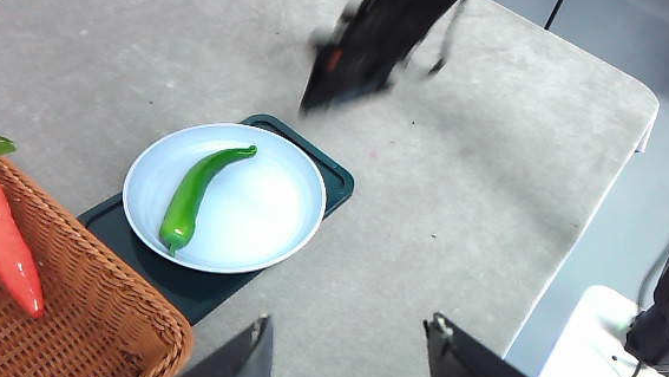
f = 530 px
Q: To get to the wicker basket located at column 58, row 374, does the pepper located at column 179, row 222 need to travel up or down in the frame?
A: down
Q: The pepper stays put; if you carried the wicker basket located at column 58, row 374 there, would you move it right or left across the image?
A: right
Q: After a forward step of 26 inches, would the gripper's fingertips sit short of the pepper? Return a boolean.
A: False
